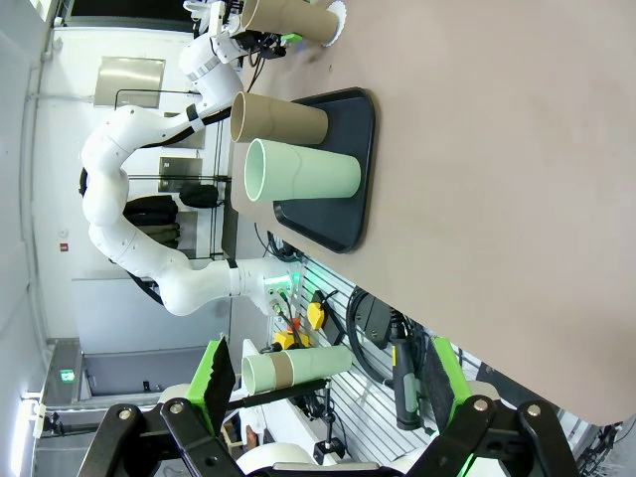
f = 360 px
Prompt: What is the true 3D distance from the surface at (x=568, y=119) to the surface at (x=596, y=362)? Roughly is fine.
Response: 22 centimeters

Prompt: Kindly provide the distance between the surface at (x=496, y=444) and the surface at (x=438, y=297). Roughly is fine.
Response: 33 centimeters

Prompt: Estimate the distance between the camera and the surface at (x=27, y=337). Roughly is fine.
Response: 308 centimeters

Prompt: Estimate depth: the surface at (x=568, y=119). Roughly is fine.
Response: 25 centimeters

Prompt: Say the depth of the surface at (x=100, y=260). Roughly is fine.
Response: 390 centimeters

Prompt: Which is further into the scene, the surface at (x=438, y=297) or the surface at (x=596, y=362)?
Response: the surface at (x=438, y=297)

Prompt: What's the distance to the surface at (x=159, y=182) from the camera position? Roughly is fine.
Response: 401 centimeters

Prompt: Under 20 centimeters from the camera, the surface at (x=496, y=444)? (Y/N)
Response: Y

